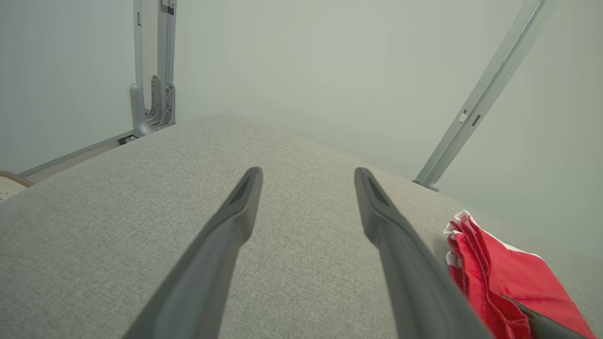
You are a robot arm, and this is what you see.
- the garment at 518,278 depth estimate (metres): 0.24
- the spot at 135,236 distance from viewpoint (metres): 0.22
- shallower of the spot at 300,327 and the spot at 495,122: spot at 300,327
